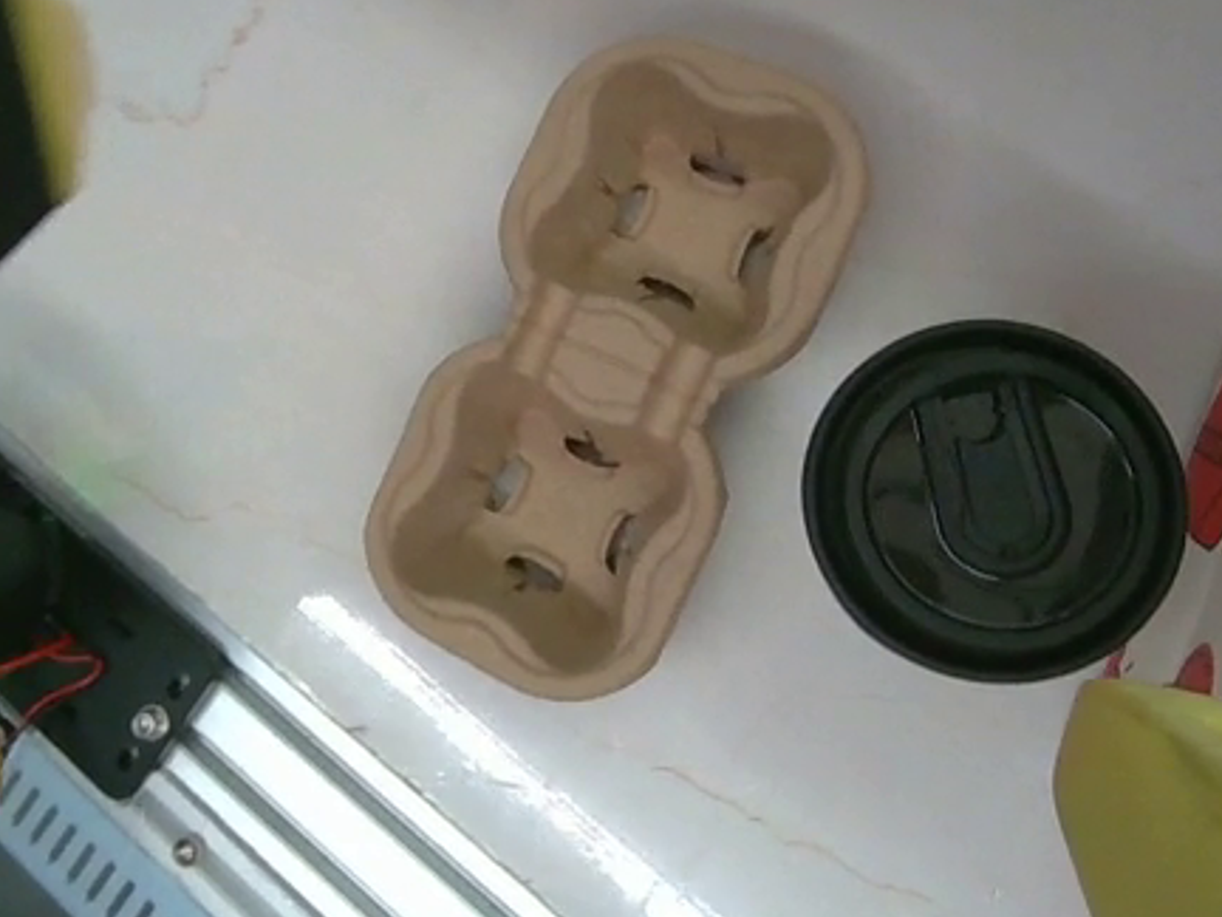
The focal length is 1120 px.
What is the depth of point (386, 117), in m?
0.45
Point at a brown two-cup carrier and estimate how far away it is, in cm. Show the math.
Location: (618, 369)
Edge pixels: (476, 667), (750, 64)
Span in the image = √((750 - 476)² + (667 - 64)²) = 662 px
True span ≈ 21.0 cm
Distance = focal length × true span / span in the image = 1120 × 21.0 / 662 = 35.5 cm
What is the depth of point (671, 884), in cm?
38.1
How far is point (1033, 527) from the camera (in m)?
0.26
